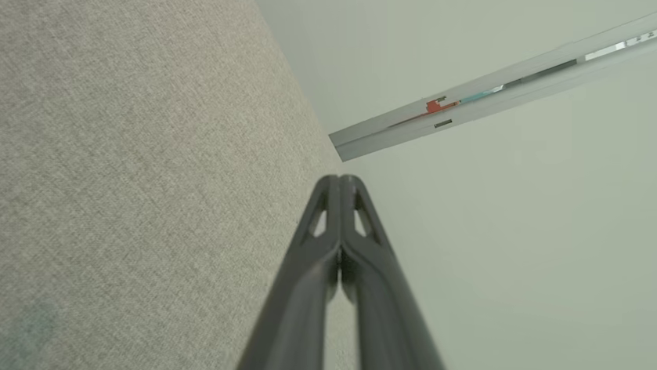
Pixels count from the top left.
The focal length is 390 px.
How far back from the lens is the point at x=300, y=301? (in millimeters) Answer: ~66 mm
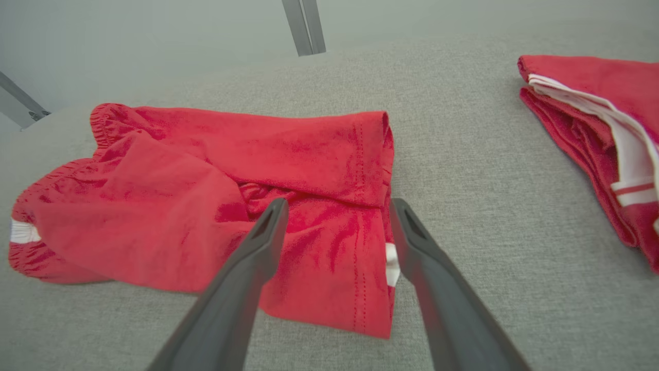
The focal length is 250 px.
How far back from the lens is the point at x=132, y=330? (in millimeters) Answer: ~167 mm
